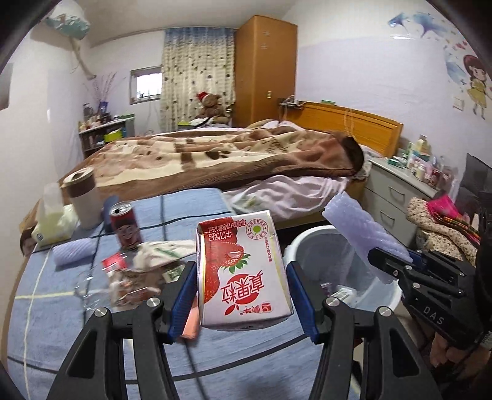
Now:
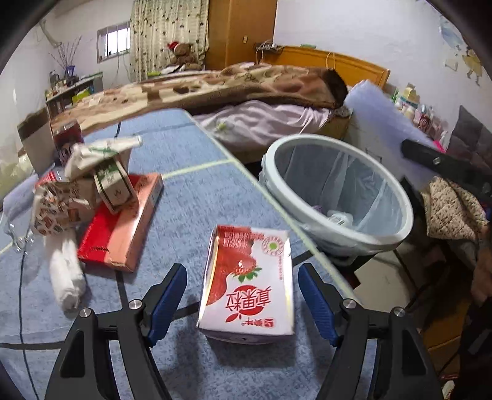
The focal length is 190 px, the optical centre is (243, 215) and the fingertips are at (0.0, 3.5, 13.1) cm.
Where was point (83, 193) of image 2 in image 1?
[149, 278]
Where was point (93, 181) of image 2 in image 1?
[160, 274]
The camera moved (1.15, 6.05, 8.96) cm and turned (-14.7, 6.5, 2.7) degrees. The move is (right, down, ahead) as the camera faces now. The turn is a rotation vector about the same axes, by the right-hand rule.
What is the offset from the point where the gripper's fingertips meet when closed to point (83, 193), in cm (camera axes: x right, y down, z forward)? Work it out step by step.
In image 1: (149, 278)
Lens distortion: too large to triangulate
Depth by eye ≈ 13.0 cm
Right of the camera ≈ -15.2 cm
Down from the camera ≈ -2.1 cm
Offset = (right, down, depth) - fingertips = (-15.2, -2.1, 13.0) - (0.0, 3.5, 13.1) = (-15.2, -5.6, -0.1) cm
Between the fingers? no
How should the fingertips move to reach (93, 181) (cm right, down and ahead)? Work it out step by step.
In image 1: (160, 274)
Lens distortion: too large to triangulate
Depth by eye ≈ 13.6 cm
Right of the camera ≈ -14.3 cm
Down from the camera ≈ -3.3 cm
Offset = (right, down, depth) - fingertips = (-14.3, -3.3, 13.6) - (0.0, 3.5, 13.1) = (-14.3, -6.8, 0.5) cm
Between the fingers? no
